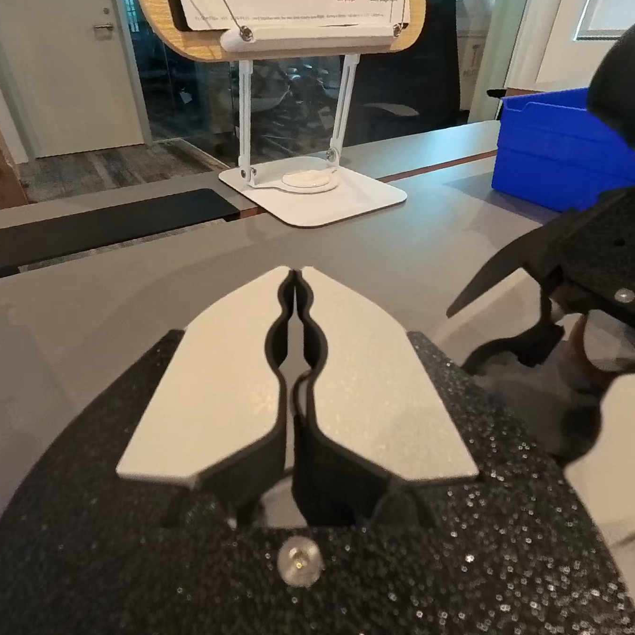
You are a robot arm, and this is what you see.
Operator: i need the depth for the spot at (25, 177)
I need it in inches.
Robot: 102.3 inches
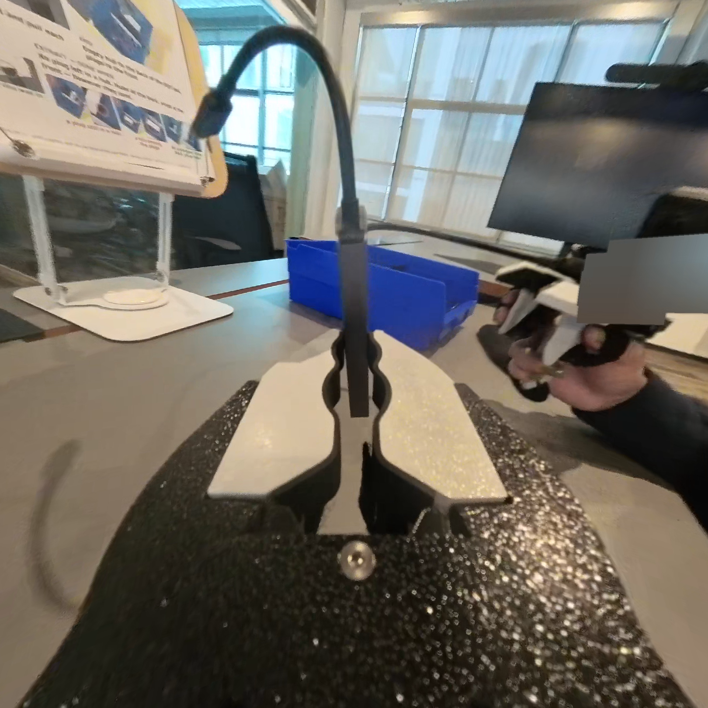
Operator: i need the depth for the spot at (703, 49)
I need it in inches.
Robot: 95.9 inches
